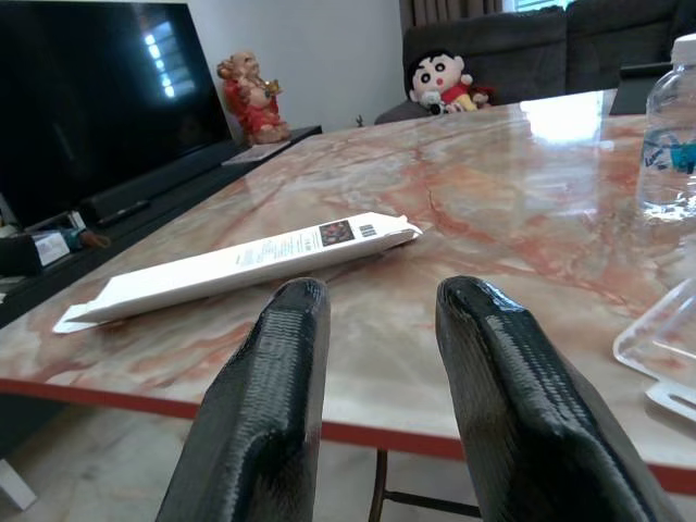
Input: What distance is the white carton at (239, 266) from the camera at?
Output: About 380 mm
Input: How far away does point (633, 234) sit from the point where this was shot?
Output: About 358 mm
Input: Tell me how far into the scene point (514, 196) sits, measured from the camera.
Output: About 479 mm
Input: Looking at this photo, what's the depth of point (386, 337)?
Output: About 306 mm
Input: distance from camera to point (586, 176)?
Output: About 485 mm
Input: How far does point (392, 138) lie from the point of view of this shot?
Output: About 866 mm
